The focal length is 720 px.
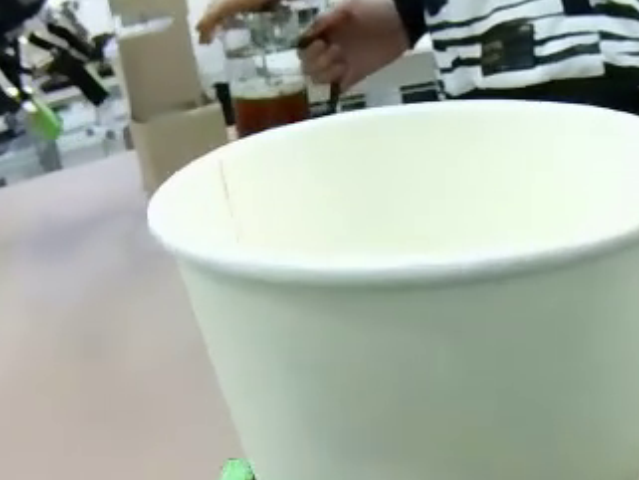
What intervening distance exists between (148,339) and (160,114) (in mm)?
379

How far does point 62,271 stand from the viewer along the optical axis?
23.72 inches

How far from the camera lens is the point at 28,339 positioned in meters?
0.48

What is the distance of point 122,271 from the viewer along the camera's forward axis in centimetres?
57.4

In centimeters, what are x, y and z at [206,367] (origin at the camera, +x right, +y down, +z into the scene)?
(-6.5, 7.1, 40.3)

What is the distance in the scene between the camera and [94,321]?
19.44 inches

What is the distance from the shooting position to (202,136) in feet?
2.30

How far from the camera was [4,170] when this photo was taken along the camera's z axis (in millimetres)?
2229

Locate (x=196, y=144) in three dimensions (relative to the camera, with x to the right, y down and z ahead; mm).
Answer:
(-122, -94, 701)

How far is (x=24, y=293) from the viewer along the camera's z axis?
0.57 m

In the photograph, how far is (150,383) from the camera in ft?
1.30

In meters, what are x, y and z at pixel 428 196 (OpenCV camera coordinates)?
(0.021, -0.008, 0.137)

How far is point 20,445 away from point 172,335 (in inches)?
4.96

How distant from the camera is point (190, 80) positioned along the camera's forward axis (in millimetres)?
772
